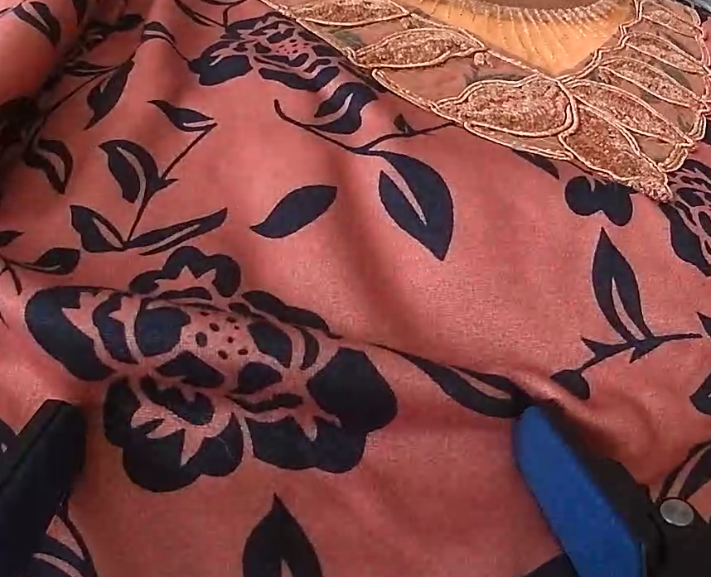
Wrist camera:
Q1. Which is nearer in depth, pixel (117, 481) or pixel (372, 298)?
A1. pixel (117, 481)

Q2. Which is nearer in depth, pixel (155, 342) or pixel (142, 68)?
A2. pixel (155, 342)

Q3. Which is nearer in depth, pixel (32, 389) or pixel (658, 88)?
A3. pixel (32, 389)

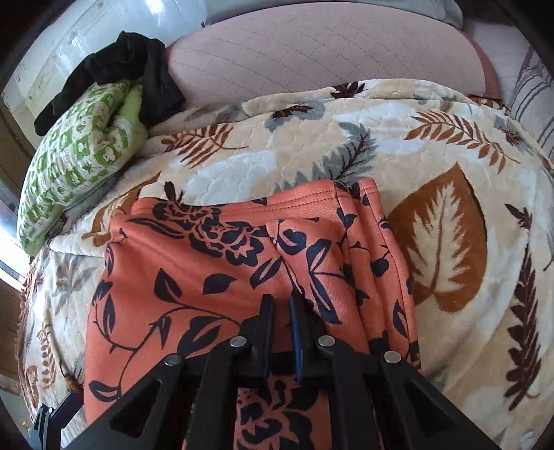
Q4. Which is nearer in depth, pixel (196, 352) or pixel (355, 261)?
A4. pixel (196, 352)

Q5. Which is nearer in depth, pixel (273, 253) or pixel (329, 269)?
A5. pixel (329, 269)

Q6. Which is nearer in depth, pixel (128, 284) or pixel (363, 183)?
A6. pixel (128, 284)

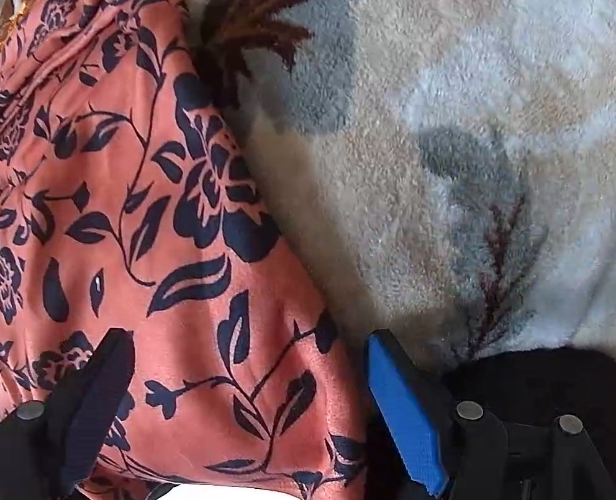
Q7. Which is nearer in depth, pixel (59, 111) or pixel (100, 109)?
A7. pixel (100, 109)

Q8. Which is nearer in depth, pixel (105, 312) or pixel (529, 297)?
A8. pixel (529, 297)

Q9. Which is nearer in depth, pixel (485, 135) or pixel (249, 227)?
A9. pixel (485, 135)

